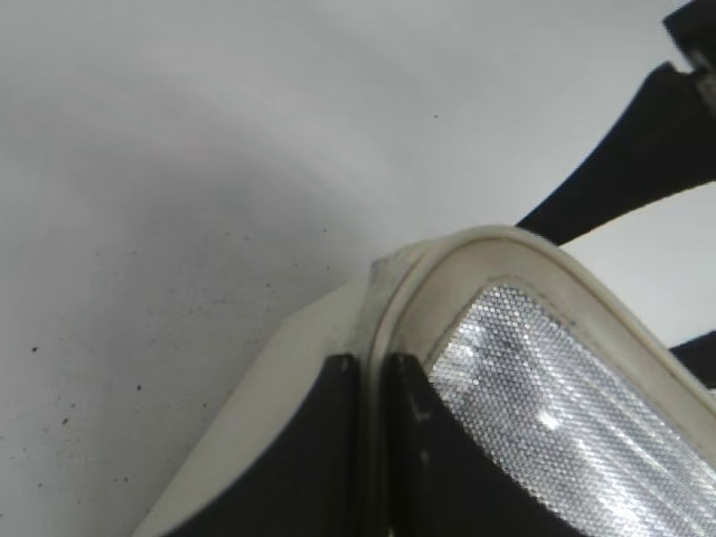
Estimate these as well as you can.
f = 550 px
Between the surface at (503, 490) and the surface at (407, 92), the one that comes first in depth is the surface at (503, 490).
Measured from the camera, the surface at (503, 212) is 326 mm away.
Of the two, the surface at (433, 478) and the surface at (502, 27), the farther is the surface at (502, 27).
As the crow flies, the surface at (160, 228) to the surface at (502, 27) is 246 mm.
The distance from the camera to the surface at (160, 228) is 269 mm.
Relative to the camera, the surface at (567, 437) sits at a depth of 154 mm.
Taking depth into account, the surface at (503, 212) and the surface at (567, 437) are 190 mm apart.
